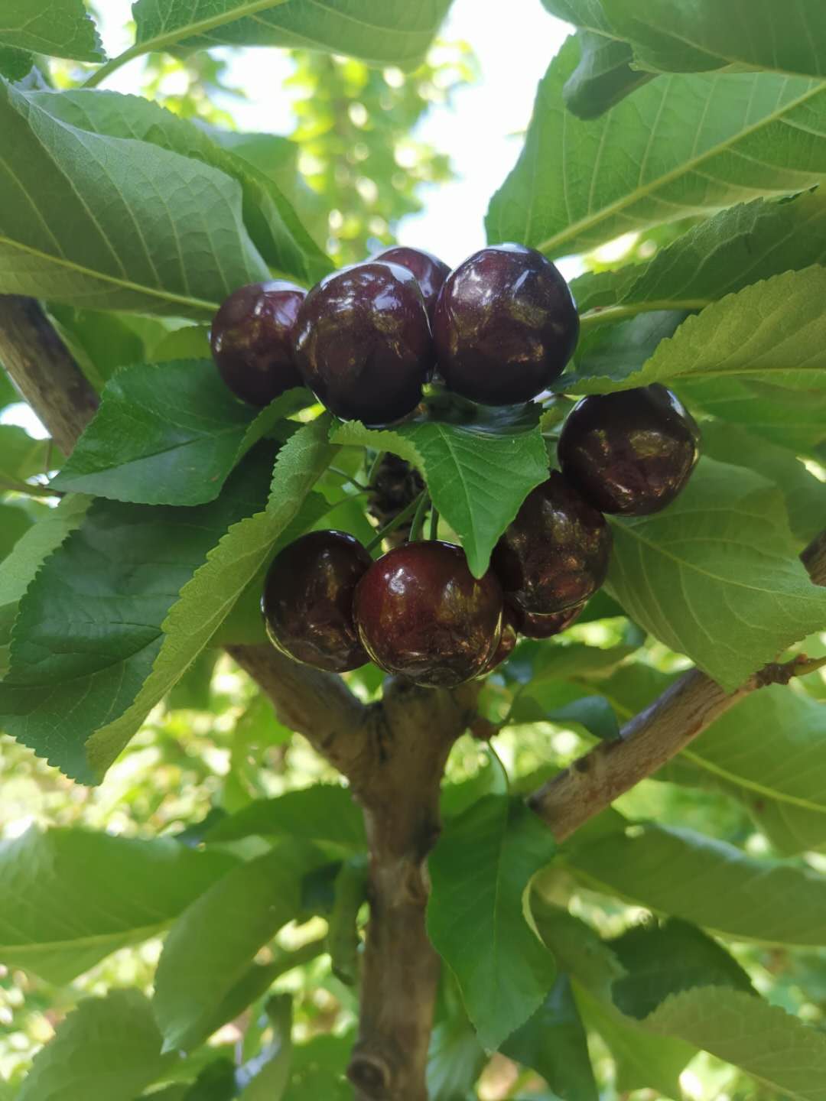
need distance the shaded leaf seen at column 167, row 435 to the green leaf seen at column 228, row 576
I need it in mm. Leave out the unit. 48
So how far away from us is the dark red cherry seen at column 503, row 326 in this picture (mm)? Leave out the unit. 246
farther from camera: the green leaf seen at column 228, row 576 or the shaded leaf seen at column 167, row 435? shaded leaf
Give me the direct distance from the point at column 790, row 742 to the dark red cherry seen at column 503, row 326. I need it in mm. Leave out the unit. 138
